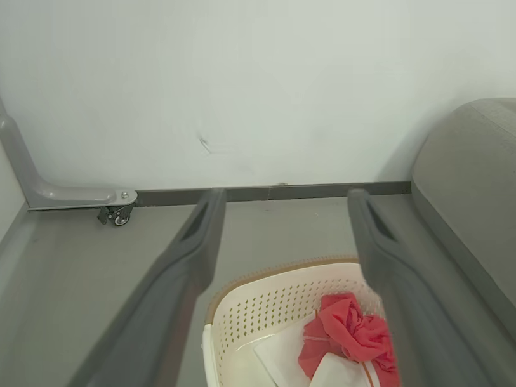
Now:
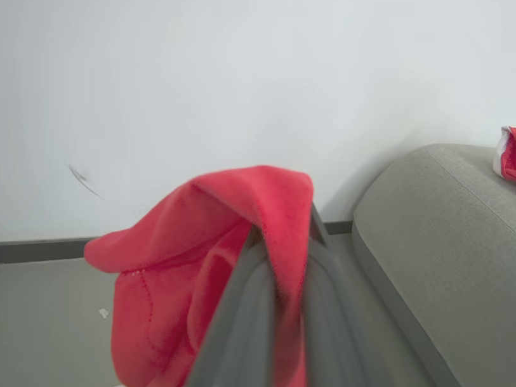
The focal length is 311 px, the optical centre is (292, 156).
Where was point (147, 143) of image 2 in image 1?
[243, 112]
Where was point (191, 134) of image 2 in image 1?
[272, 104]
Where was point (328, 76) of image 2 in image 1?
[371, 49]
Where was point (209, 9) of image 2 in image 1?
[278, 12]
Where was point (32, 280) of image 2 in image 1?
[173, 216]
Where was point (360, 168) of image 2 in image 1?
[413, 128]
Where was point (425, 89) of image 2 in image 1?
[463, 51]
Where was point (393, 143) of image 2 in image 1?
[441, 104]
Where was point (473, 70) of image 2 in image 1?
[509, 28]
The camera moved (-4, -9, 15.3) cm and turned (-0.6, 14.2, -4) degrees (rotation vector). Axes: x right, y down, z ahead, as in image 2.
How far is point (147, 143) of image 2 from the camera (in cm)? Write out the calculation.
Match in image 1: (243, 112)
Lens distortion: small
With the camera's turn undone = (243, 112) rotated by (0.6, -14.2, 4) degrees = (163, 99)
Disparity in y = 99 - 143 = -44 px
Pixels from centre = 99 - 156 = -57 px
Depth = (focal length * move down - pixels from centre * move ahead) / disparity = (311 * (-9) - (-57) * 15.3) / (-44) = (-2799 - (-872.1)) / (-44) = -1926.9 / (-44) = 43.8 cm
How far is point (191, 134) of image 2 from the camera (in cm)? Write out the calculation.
Match in image 1: (272, 104)
Lens distortion: small
With the camera's turn undone = (272, 104) rotated by (0.6, -14.2, 4) degrees = (196, 94)
Disparity in y = 94 - 134 = -40 px
Pixels from centre = 94 - 156 = -62 px
Depth = (focal length * move down - pixels from centre * move ahead) / disparity = (311 * (-9) - (-62) * 15.3) / (-40) = (-2799 - (-948.6)) / (-40) = -1850.4 / (-40) = 46.3 cm
